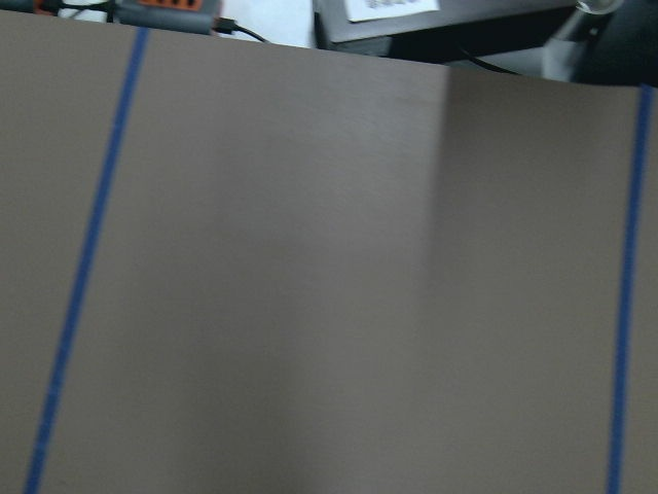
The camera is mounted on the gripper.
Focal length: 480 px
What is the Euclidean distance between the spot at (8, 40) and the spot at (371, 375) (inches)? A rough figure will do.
15 in.
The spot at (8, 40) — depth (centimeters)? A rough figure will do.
37 cm.
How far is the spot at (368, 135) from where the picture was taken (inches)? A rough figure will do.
14 in.
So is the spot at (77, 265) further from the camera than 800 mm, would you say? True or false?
False.
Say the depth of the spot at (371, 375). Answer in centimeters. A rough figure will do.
34 cm.
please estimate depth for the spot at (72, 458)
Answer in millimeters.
326 mm.
